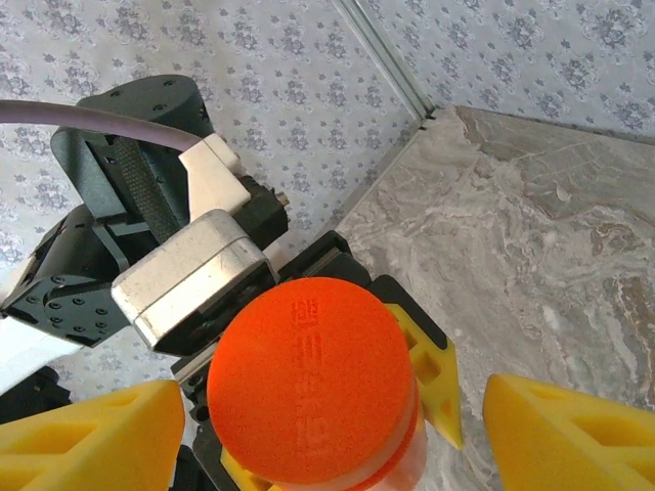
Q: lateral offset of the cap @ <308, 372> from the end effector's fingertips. left by 0.2 inches
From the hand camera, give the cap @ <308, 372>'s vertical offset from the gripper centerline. up by 0.3 inches
